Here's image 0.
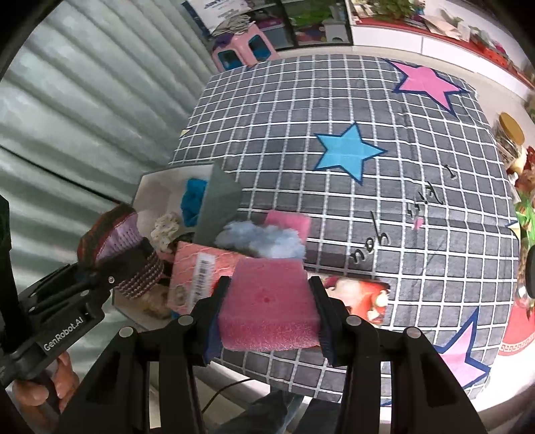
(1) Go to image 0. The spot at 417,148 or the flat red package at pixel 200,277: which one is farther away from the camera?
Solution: The spot at 417,148.
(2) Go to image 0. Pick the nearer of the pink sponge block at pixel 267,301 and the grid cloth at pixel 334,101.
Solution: The pink sponge block.
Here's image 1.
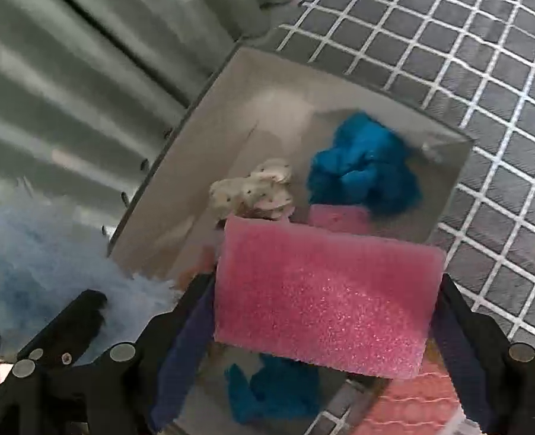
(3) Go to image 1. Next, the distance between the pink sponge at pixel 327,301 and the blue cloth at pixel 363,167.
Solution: Roughly 19 cm.
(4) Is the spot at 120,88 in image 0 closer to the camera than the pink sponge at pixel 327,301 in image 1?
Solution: No.
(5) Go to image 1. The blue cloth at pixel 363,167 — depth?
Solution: Roughly 27 cm.
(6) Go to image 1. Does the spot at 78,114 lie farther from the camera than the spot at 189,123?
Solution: Yes.
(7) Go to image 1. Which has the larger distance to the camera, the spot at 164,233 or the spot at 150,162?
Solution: The spot at 150,162.
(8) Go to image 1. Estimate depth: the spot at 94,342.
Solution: Roughly 15 cm.
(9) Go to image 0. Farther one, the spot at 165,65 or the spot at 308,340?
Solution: The spot at 165,65.
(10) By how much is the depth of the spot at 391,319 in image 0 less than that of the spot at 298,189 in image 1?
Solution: 9 cm.
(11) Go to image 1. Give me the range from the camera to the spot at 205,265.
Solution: Roughly 30 cm.
